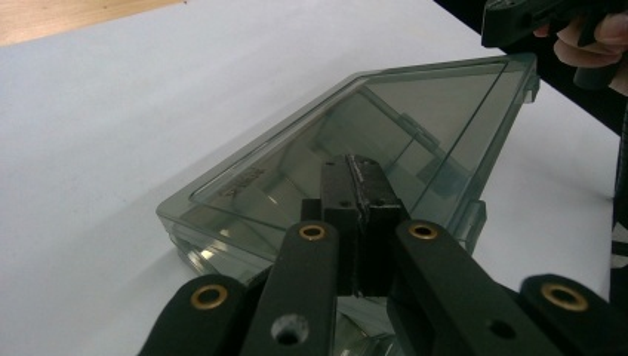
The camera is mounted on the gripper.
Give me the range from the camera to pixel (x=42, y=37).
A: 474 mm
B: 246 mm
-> B
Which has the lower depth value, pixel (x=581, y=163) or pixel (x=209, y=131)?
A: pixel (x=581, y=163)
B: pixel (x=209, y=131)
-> B
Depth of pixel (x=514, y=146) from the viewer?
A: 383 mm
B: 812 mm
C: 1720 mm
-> A
